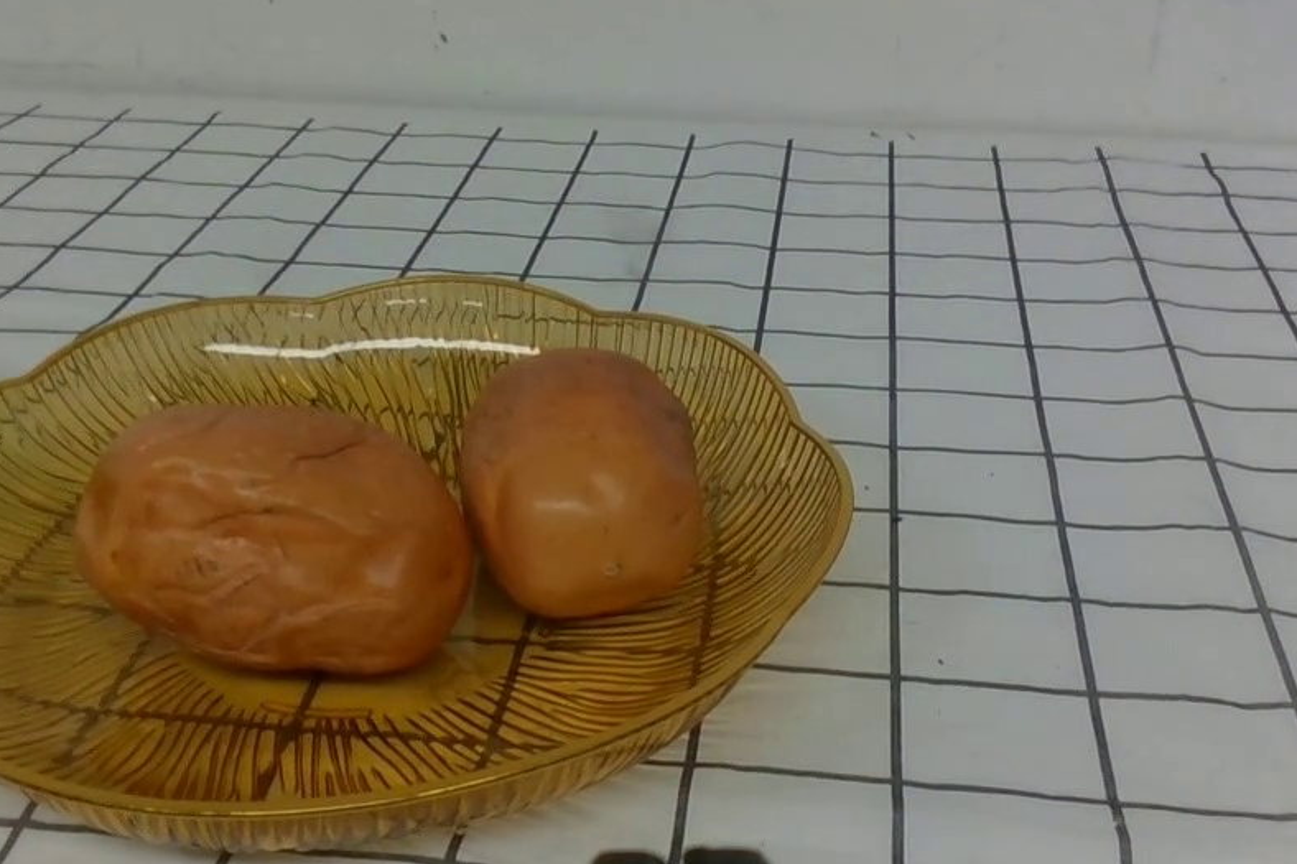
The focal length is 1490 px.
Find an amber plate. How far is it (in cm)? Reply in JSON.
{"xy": [178, 751], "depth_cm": 35.2}
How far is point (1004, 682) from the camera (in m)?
0.37
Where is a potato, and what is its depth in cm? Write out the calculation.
Pixel: (265, 525)
Opposite edges: (74, 528), (471, 549)
Apparent size = √((471 − 74)² + (549 − 528)²) = 398 px
Actual size ≈ 9.2 cm
Distance from the camera = focal length × actual size ÷ apparent size = 1490 × 9.2 ÷ 398 = 34.4 cm
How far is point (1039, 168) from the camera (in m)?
0.68
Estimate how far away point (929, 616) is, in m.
0.40
